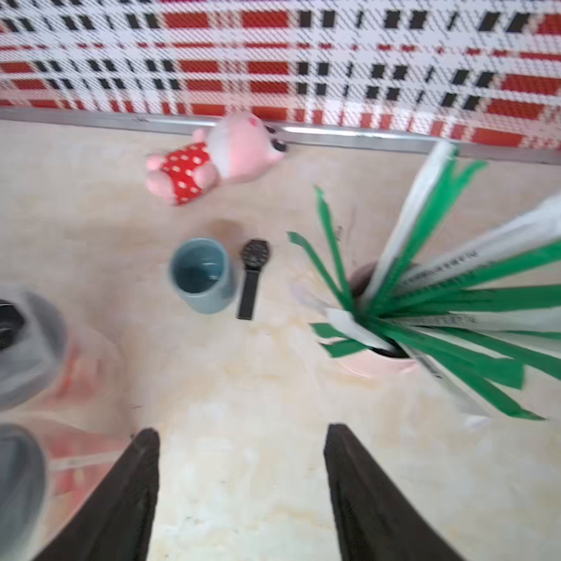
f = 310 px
Operator: Left/right offset of the short grey-blue cup near 203,277 with respect to the end effector? Report lengths in inches. Just the number. Count right as positive.
Robot: -2.1
Operator: Along the gripper's pointing direction, how far is the fingertip plane from the short grey-blue cup near 203,277? Report lengths in inches. Just the number.
Robot: 12.9
Operator: Please estimate how far the plush toy near 231,153 lies ahead of the gripper tips along its pointing axis. Report lengths in inches. Just the number.
Robot: 15.3
Operator: Checking alignment with the plush toy near 231,153: does the arm go left or right?
Robot: left
Operator: In the robot's wrist image, does the tool tip move up or down to aim at the plush toy near 231,153?
Robot: up
